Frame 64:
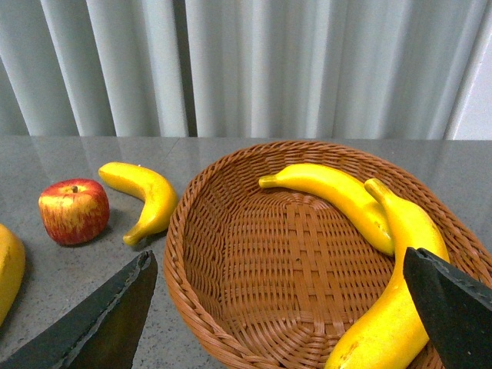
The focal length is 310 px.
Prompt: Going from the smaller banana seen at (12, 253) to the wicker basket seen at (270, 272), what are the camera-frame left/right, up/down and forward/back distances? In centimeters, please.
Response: 24 to the right, 2 down, 1 forward

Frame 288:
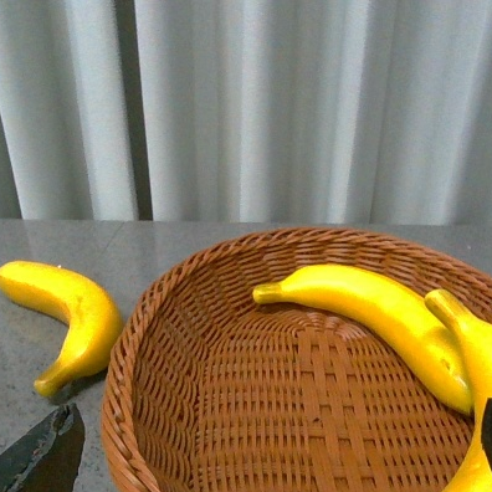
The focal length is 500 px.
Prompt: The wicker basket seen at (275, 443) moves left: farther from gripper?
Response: No.

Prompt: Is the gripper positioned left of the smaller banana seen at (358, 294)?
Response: Yes.

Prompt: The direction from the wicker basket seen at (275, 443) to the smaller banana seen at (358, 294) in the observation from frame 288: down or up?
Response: up

